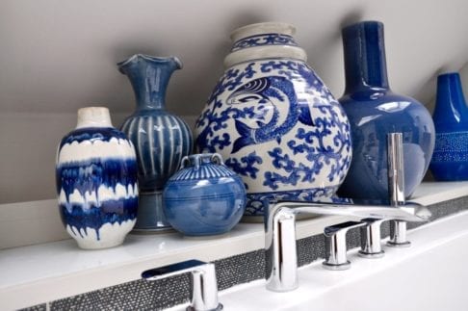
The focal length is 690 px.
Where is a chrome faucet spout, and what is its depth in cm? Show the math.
Location: (288, 232)
Opposite edges: (267, 249), (415, 203)
Span in the image = √((415 − 267)² + (249 − 203)²) = 155 px
Real span ≈ 22.8 cm
Depth = focal length × real span ÷ span in the image = 690 × 22.8 ÷ 155 = 101.5 cm
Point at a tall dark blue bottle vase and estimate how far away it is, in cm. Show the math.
Location: (379, 117)
Opposite edges: (362, 23), (387, 196)
Span in the image = √((387 − 362)² + (196 − 23)²) = 175 px
Real span ≈ 33.1 cm
Depth = focal length × real span ÷ span in the image = 690 × 33.1 ÷ 175 = 130.5 cm
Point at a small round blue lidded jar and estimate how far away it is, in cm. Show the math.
Location: (204, 196)
Opposite edges: (187, 235), (221, 156)
Span in the image = √((221 − 187)² + (235 − 156)²) = 86 px
Real span ≈ 12.6 cm
Depth = focal length × real span ÷ span in the image = 690 × 12.6 ÷ 86 = 101.1 cm
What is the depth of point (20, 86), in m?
1.103
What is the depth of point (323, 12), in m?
1.334
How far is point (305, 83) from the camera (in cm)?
114.0
